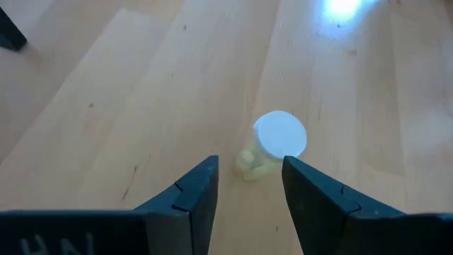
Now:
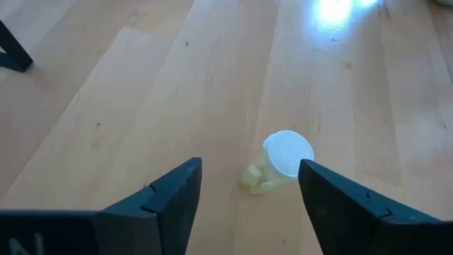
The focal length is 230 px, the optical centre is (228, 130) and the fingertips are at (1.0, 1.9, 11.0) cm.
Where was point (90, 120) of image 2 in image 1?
[82, 101]
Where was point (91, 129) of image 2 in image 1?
[83, 111]
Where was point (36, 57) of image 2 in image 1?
[30, 37]
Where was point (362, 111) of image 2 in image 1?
[365, 100]
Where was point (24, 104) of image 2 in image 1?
[17, 83]
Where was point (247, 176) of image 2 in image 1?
[240, 161]
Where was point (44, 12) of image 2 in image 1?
out of view
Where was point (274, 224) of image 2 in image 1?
[267, 211]
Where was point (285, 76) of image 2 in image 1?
[285, 61]
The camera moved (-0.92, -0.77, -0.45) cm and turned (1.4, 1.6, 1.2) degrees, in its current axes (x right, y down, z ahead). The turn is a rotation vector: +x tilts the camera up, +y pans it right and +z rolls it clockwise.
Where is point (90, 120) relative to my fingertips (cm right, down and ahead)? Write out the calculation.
In image 1: (82, 101)
Lens distortion: small
With the camera's turn undone = (82, 101) rotated by (-1.4, -1.6, -1.2) degrees = (73, 109)
Shift in x = 73 - 90 = -17 px
Pixels from centre = 73 - 228 = -155 px
Depth = (focal length * move right - pixels from centre * move ahead) / shift = (230 * (-0.92) - (-155) * (-0.45)) / (-17) = (-211.6 - 69.75) / (-17) = -281.35 / (-17) = 16.6 cm
Right of the camera = (x - centre x) * depth / focal length = (90 - 228) * 16.6 / 230 = -10.0 cm
Down from the camera = (y - centre y) * depth / focal length = (120 - 130) * 16.6 / 230 = -0.7 cm
Offset = (right, down, depth) - fingertips = (-10.0, -0.7, 16.6) - (1.0, 1.9, 11.0) = (-11.0, -2.6, 5.6) cm
If I closed now, would that point be between the fingertips? no
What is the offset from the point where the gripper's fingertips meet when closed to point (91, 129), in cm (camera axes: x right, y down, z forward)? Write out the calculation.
In image 1: (83, 111)
Lens distortion: small
With the camera's turn undone = (83, 111) rotated by (-1.4, -1.6, -1.2) degrees = (74, 120)
Shift in x = 74 - 91 = -17 px
Pixels from centre = 74 - 228 = -154 px
Depth = (focal length * move right - pixels from centre * move ahead) / shift = (230 * (-0.92) - (-154) * (-0.45)) / (-17) = (-211.6 - 69.3) / (-17) = -280.9 / (-17) = 16.5 cm
Right of the camera = (x - centre x) * depth / focal length = (91 - 228) * 16.5 / 230 = -9.8 cm
Down from the camera = (y - centre y) * depth / focal length = (129 - 130) * 16.5 / 230 = -0.1 cm
Offset = (right, down, depth) - fingertips = (-9.8, -0.1, 16.5) - (1.0, 1.9, 11.0) = (-10.8, -2.0, 5.5) cm
If I closed now, would that point be between the fingertips? no
